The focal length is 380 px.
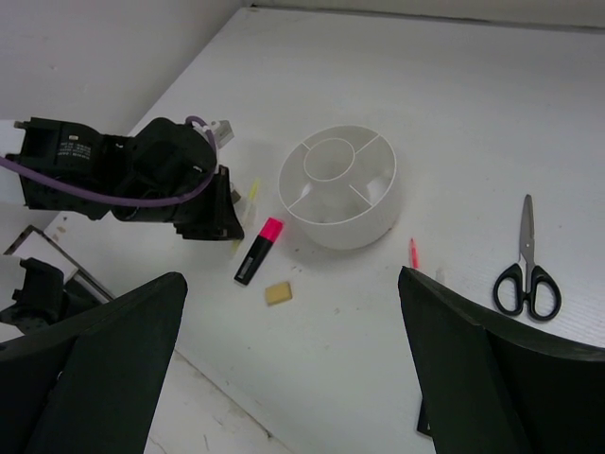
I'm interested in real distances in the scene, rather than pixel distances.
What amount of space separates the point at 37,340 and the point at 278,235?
1.535 feet

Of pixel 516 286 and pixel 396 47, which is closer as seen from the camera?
pixel 516 286

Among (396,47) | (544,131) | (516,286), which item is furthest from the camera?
(396,47)

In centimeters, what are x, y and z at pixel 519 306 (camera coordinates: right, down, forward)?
(22.8, 8.2, 39.3)

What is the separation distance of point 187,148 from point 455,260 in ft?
1.078

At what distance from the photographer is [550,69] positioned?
52.8 cm

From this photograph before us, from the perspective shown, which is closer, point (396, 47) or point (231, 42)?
point (396, 47)

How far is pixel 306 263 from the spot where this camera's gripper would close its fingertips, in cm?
36.6

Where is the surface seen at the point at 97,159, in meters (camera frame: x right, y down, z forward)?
(-0.194, -0.066, 0.348)

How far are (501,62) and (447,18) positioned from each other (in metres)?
0.152

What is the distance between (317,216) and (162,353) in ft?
1.212

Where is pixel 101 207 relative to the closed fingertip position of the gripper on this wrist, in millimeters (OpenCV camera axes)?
(-194, -41, 215)

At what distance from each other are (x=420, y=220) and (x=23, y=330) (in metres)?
0.534

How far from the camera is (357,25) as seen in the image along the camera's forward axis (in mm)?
721

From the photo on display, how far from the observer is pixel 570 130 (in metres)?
0.476

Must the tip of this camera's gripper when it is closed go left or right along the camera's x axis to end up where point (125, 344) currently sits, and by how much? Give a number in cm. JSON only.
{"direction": "left", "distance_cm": 4.3}

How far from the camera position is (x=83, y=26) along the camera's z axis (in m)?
0.706

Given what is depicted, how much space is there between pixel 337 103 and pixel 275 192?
0.632 feet

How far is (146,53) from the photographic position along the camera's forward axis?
81.2cm

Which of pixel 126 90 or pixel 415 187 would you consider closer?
pixel 415 187

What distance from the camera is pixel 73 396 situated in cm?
7.8

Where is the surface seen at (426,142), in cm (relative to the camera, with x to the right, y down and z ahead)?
(17.8, -12.7, 54.1)

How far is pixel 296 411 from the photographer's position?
427 millimetres

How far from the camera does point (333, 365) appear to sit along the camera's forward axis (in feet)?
1.437

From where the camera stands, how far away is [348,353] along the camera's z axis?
0.439m

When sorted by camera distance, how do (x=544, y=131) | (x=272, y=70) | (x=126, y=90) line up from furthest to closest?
(x=126, y=90) > (x=272, y=70) > (x=544, y=131)

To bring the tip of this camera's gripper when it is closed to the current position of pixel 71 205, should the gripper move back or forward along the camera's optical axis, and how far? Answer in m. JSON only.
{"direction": "forward", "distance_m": 0.201}
